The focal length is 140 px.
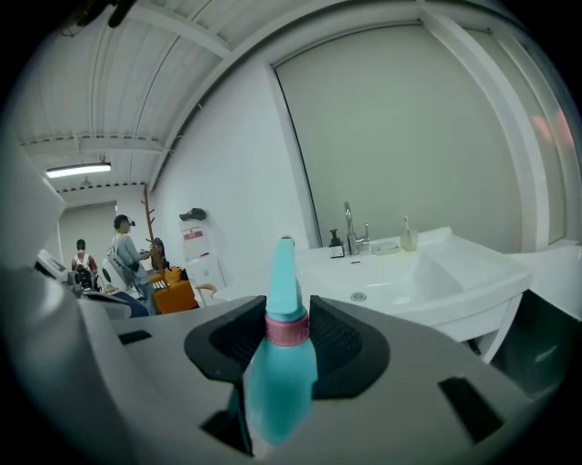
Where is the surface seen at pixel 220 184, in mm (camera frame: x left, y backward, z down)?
(646, -1137, -410)

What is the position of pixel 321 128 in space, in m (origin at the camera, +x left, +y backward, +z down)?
(-0.206, -0.808, -0.697)

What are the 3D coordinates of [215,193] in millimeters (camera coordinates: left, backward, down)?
(717, -1186, -340)

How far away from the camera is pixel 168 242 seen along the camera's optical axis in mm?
2286

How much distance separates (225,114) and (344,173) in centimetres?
123.2

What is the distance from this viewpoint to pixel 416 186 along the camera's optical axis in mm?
599

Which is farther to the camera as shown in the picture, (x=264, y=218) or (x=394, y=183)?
(x=264, y=218)

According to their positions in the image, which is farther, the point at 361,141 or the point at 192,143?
the point at 192,143

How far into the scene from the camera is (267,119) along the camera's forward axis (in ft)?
2.668

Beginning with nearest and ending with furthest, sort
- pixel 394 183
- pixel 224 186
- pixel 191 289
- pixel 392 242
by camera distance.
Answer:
pixel 392 242 → pixel 394 183 → pixel 224 186 → pixel 191 289

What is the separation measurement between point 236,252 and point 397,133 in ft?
4.805

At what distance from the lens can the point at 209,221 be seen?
1298 mm

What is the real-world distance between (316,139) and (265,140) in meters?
0.358

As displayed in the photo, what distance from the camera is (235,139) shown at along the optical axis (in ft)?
3.231

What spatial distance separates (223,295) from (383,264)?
2.197 ft

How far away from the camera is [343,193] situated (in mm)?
817

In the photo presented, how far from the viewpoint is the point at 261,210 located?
3.101 feet

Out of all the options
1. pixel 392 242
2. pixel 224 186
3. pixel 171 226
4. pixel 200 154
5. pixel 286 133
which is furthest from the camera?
pixel 171 226

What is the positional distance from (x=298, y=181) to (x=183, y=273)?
231.4 cm

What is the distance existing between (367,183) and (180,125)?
2.398 metres

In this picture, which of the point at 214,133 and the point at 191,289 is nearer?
the point at 214,133

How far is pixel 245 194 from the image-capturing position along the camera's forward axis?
99.7cm

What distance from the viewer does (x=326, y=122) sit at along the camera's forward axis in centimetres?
78.4
